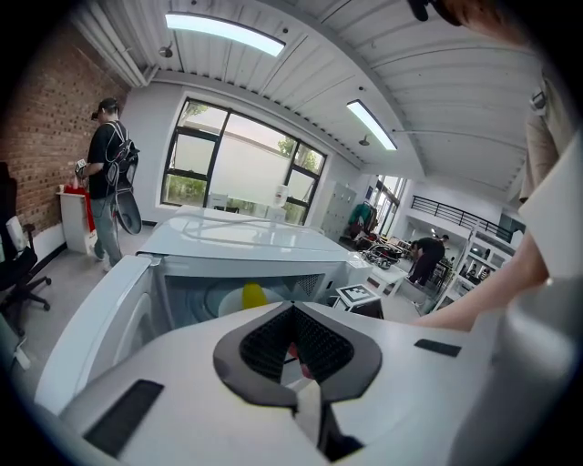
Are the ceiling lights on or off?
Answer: On
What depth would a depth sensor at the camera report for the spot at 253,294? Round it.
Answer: 0.3 meters.
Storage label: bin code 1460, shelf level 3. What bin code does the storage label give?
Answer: The label gives bin code 1460.
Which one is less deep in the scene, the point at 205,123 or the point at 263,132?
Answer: The point at 205,123.
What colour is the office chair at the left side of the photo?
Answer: Black
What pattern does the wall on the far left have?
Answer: It has a pattern of exposed reddish-brown bricks.
